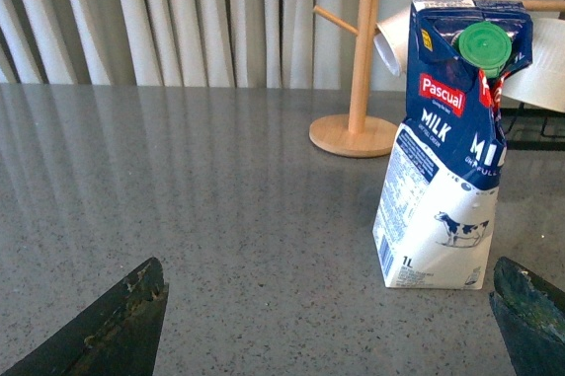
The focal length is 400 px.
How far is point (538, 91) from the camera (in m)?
0.46
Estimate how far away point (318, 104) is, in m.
0.68
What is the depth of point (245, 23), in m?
0.68
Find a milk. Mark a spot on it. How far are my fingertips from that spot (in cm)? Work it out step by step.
Where the fingertips would meet: pixel (320, 263), depth ≈ 10.2 cm
Milk: pixel (449, 151), depth ≈ 24.3 cm
Forward = object depth - fingertip depth = 24.3 - 10.2 = 14.1 cm
Right of the fingertips ≈ 9.2 cm
Down from the fingertips ≈ -3.9 cm
Distance = √(forward² + right² + down²) = √(14.1² + 9.2² + (-3.9)²) = 17.3 cm
